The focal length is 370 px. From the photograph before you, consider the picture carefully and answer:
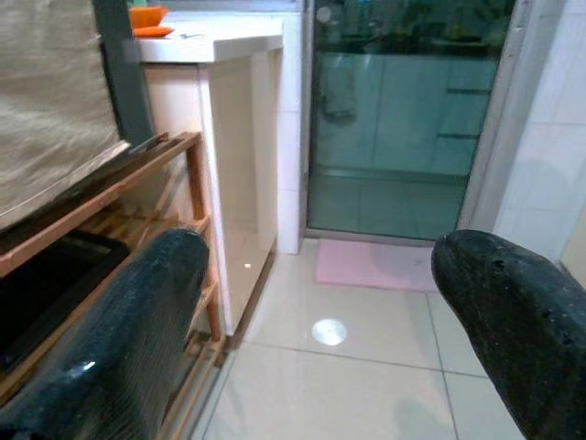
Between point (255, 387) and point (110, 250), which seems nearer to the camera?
point (110, 250)

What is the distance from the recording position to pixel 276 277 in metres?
1.319

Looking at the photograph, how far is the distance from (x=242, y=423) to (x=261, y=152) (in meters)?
0.694

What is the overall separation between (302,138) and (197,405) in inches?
33.64

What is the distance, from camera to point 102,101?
45.6 centimetres

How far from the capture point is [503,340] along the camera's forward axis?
0.074 meters

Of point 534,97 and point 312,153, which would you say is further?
point 312,153

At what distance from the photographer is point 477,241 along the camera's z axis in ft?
0.278

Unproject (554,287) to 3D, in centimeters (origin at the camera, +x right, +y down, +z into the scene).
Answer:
(4.7, 1.2, 6.5)

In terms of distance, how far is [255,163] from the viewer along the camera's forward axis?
1020mm

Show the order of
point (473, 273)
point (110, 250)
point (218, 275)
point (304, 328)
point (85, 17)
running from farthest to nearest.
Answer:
point (304, 328)
point (218, 275)
point (110, 250)
point (85, 17)
point (473, 273)

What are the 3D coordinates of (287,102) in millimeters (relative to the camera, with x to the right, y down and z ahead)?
(-11, -363, 1165)

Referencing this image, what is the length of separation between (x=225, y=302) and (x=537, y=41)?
108.8 cm

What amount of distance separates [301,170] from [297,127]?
0.166m

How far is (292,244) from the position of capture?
143.7cm

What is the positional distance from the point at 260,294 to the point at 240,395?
377 mm

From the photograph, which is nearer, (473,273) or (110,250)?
(473,273)

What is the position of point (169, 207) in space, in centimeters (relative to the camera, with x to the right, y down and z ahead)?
(-24.2, -1.9, 74.3)

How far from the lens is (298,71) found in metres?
1.118

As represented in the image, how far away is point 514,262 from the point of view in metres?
0.073

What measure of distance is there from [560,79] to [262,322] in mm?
1069

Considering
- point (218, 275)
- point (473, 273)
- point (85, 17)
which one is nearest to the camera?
point (473, 273)

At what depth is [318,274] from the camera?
4.397ft
